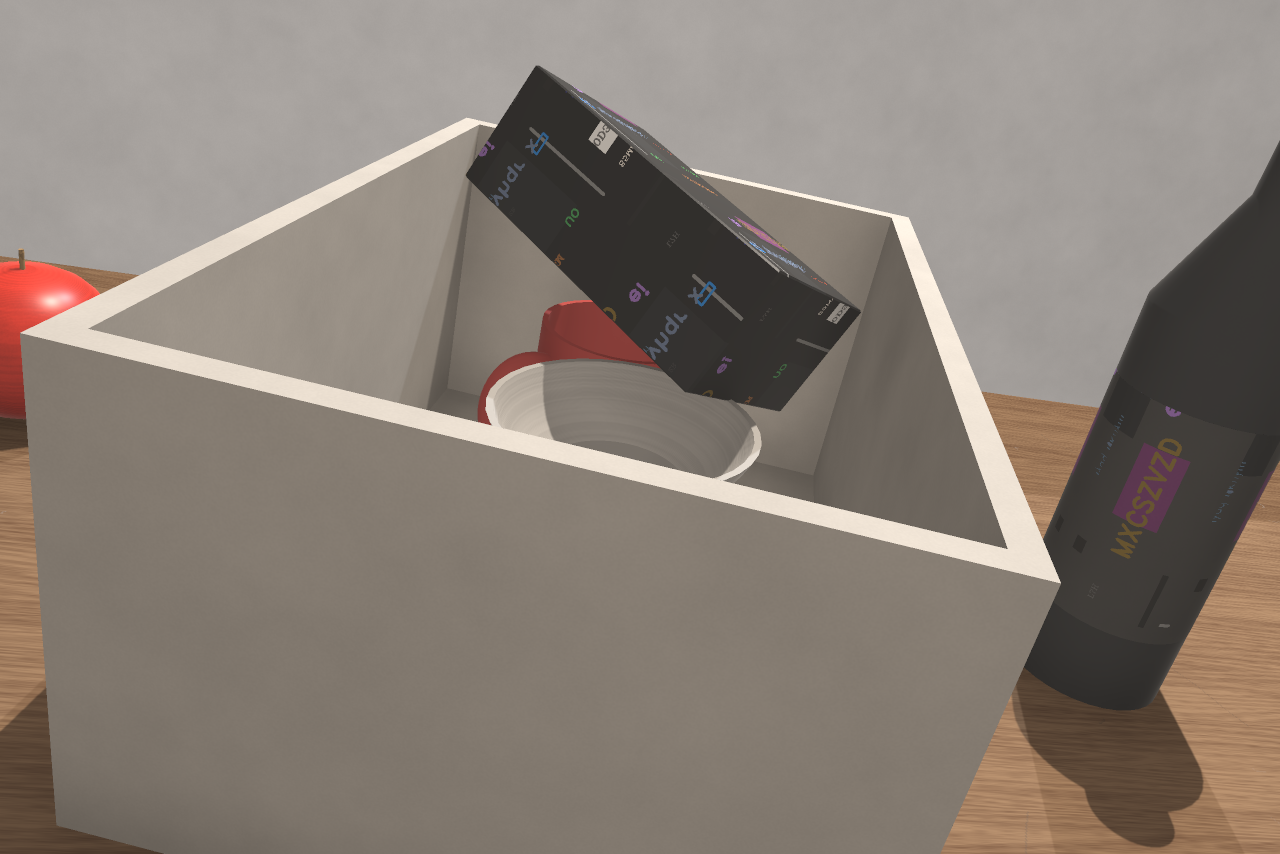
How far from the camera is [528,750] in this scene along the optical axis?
0.946 ft

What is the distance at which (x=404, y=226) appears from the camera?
1.634 ft

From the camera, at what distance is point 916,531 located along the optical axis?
0.253 meters

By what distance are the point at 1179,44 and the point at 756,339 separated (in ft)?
1.995

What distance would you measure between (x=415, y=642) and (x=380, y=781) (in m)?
0.053

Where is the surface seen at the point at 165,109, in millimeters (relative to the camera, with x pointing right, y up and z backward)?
(-350, 234, -762)

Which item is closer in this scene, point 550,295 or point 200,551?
point 200,551

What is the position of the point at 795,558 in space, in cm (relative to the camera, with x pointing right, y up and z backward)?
(3.8, -3.2, -25.1)

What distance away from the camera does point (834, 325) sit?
1.561 ft

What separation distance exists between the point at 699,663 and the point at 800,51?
640 mm

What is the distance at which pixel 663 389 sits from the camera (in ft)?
1.547

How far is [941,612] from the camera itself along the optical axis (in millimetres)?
252

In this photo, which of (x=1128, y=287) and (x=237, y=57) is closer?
(x=237, y=57)

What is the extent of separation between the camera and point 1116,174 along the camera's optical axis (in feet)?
2.845

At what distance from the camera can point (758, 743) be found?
0.905ft

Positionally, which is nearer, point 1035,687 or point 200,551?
point 200,551

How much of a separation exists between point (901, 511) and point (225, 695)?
0.771 ft
